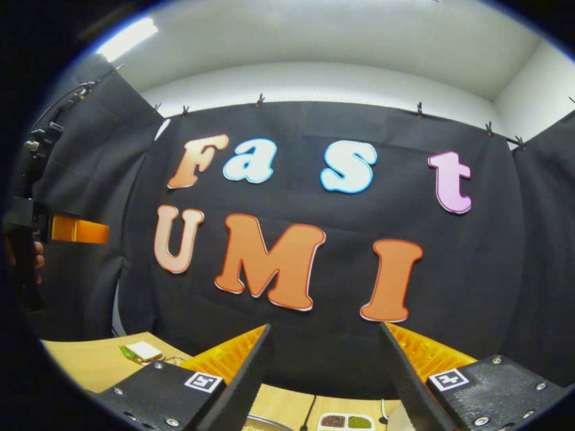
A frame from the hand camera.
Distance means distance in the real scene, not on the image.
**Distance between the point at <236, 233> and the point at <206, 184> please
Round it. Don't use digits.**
twenty-four centimetres

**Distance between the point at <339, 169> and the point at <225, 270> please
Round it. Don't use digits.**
forty-five centimetres

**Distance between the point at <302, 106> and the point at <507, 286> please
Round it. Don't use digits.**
ninety-four centimetres

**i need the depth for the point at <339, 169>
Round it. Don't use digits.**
fifty-six centimetres

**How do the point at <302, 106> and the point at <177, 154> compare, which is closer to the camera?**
the point at <302, 106>

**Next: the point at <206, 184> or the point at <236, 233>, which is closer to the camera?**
the point at <236, 233>

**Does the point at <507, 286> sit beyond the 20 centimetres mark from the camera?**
yes

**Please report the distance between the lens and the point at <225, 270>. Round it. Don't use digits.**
sixty centimetres

